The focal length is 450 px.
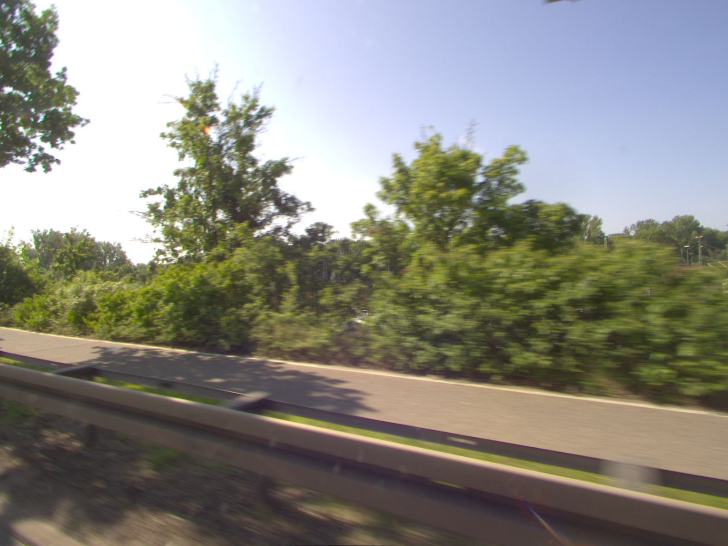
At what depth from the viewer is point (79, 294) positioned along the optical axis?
11.6 m

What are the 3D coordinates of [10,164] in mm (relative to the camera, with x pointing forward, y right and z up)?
(8968, -7379, 2188)

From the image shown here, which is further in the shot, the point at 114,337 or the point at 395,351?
the point at 114,337

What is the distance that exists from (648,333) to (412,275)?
315 centimetres

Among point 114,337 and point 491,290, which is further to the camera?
point 114,337

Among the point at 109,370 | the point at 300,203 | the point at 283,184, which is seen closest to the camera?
the point at 109,370

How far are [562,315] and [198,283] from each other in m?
6.80

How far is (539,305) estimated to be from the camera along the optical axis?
5628 mm

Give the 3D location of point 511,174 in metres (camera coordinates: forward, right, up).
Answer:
(9.24, 2.96, 1.91)

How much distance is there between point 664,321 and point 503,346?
6.70 feet

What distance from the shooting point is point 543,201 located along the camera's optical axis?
9.20m

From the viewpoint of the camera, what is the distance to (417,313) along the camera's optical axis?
6544 millimetres

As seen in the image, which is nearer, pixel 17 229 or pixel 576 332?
pixel 576 332

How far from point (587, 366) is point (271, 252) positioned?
603 centimetres

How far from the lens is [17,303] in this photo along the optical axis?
14.3 meters

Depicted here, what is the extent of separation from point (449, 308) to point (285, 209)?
5.81 metres

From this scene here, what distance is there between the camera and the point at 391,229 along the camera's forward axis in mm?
10579

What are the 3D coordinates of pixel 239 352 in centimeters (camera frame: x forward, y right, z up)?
(774, -220, -135)

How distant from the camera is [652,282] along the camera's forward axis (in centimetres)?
547

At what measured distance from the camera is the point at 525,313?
5.53m

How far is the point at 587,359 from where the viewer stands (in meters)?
5.32

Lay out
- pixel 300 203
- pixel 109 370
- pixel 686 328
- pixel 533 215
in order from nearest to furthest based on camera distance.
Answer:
pixel 686 328 → pixel 109 370 → pixel 533 215 → pixel 300 203

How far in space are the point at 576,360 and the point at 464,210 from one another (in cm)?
379
